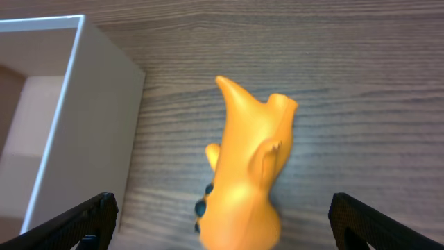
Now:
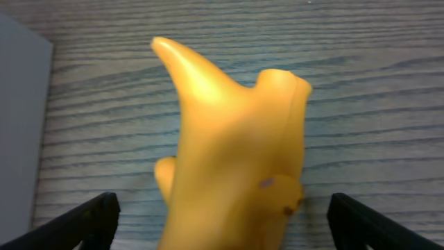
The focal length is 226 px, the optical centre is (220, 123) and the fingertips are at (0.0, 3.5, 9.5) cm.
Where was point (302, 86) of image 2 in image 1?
[292, 104]
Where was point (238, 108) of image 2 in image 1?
[256, 112]
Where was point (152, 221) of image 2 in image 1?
[201, 182]
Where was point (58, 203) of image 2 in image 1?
[144, 169]
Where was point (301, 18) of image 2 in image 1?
[301, 63]
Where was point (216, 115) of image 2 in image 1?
[245, 114]
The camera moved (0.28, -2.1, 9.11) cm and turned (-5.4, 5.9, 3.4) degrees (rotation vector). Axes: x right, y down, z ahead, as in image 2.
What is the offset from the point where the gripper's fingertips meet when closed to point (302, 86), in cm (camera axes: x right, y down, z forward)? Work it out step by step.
In image 1: (292, 104)
Lens distortion: small
With the camera's turn undone = (292, 104) rotated by (5.4, -5.9, -3.4) degrees = (266, 80)
Shift in x = 266 - 302 = -36 px
Pixels from centre = 266 - 220 = 46 px
Depth = (focal length * move right - pixels from centre * move ahead) / shift = (226 * 0.28 - 46 * 9.11) / (-36) = (63.28 - 419.06) / (-36) = -355.78 / (-36) = 9.9 cm
Right of the camera = (x - centre x) * depth / focal length = (302 - 220) * 9.9 / 226 = 3.6 cm
Down from the camera = (y - centre y) * depth / focal length = (86 - 123) * 9.9 / 226 = -1.6 cm
Offset = (right, down, depth) - fingertips = (3.6, -1.6, 9.9) - (0.0, 3.5, 9.5) = (3.6, -5.1, 0.4) cm
Would the fingertips close on that exact spot? no
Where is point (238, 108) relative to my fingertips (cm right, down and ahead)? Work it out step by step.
In image 1: (256, 112)
Lens distortion: small
With the camera's turn undone = (256, 112) rotated by (5.4, -5.9, -3.4) degrees = (231, 89)
Shift in y = 89 - 108 = -19 px
Pixels from centre = 89 - 123 = -34 px
Depth = (focal length * move down - pixels from centre * move ahead) / shift = (226 * (-2.1) - (-34) * 9.11) / (-19) = (-474.6 - (-309.74)) / (-19) = -164.86 / (-19) = 8.7 cm
Right of the camera = (x - centre x) * depth / focal length = (238 - 220) * 8.7 / 226 = 0.7 cm
Down from the camera = (y - centre y) * depth / focal length = (108 - 123) * 8.7 / 226 = -0.6 cm
Offset = (right, down, depth) - fingertips = (0.7, -0.6, 8.7) - (0.0, 3.5, 9.5) = (0.7, -4.1, -0.8) cm
Would the fingertips close on that exact spot? no
